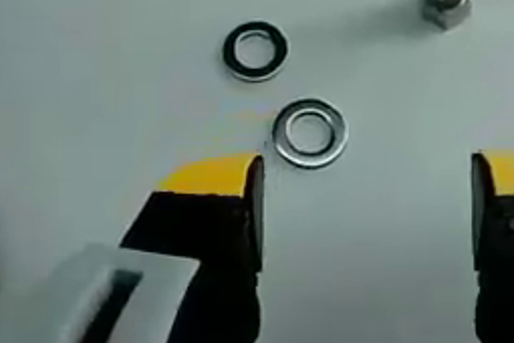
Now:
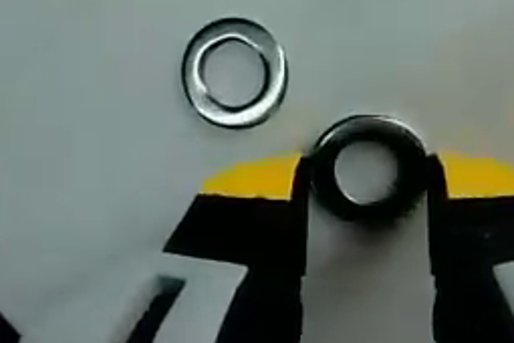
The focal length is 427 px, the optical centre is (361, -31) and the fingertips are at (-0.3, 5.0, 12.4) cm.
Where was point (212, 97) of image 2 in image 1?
[241, 62]
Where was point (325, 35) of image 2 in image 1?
[314, 54]
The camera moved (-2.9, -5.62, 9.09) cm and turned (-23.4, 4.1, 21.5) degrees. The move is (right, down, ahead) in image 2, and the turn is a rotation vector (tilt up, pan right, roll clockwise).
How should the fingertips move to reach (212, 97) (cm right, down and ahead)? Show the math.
Match in image 1: (241, 62)
Lens distortion: large, but it has little effect on this depth
Without the rotation = (241, 62) rotated by (23.4, -4.1, -21.5) degrees = (221, -67)
Disparity in y = -67 − 97 = -164 px
Pixels from centre = -67 − (-31) = -36 px
Depth = (focal length × move down − pixels from centre × move ahead) / disparity = (427 × (-5.62) − (-36) × 9.09) / (-164) = (-2399.74 − (-327.24)) / (-164) = -2072.5 / (-164) = 12.6 cm
Right of the camera ≈ -4.8 cm
Down from the camera ≈ 4.1 cm
Offset = (right, down, depth) − fingertips = (-4.8, 4.1, 12.6) − (-0.3, 5.0, 12.4) = (-4.5, -0.9, 0.2) cm
Between the fingers? maybe
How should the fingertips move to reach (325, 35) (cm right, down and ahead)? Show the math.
Match in image 1: (314, 54)
Lens distortion: small
Without the rotation = (314, 54) rotated by (23.4, -4.1, -21.5) degrees = (285, -101)
Disparity in y = -101 − 35 = -136 px
Pixels from centre = -101 − (-31) = -70 px
Depth = (focal length × move down − pixels from centre × move ahead) / disparity = (427 × (-5.62) − (-70) × 9.09) / (-136) = (-2399.74 − (-636.3)) / (-136) = -1763.44 / (-136) = 13.0 cm
Right of the camera = (x − centre x) × depth / focal length = (325 − 361) × 13.0 / 427 = -1.1 cm
Down from the camera = (y − centre y) × depth / focal length = (35 − (-31)) × 13.0 / 427 = 2.0 cm
Offset = (right, down, depth) − fingertips = (-1.1, 2.0, 13.0) − (-0.3, 5.0, 12.4) = (-0.8, -3.0, 0.6) cm
Between the fingers? no
